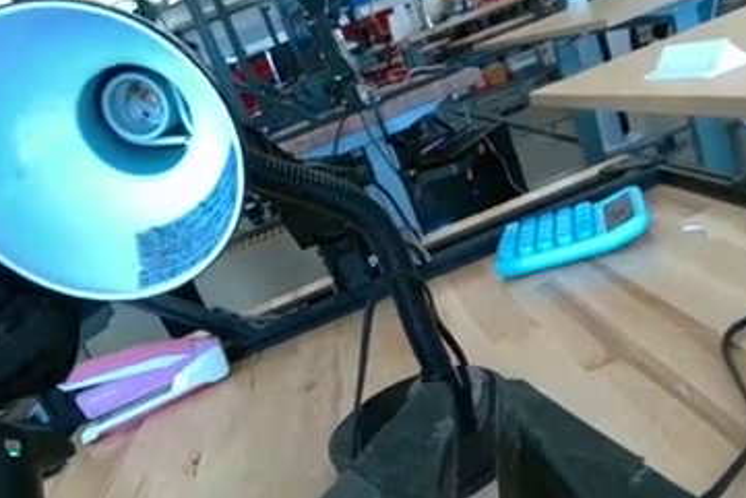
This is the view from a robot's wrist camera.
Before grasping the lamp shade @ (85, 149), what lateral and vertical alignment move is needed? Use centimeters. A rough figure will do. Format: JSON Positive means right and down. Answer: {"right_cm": -19, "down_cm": -1}
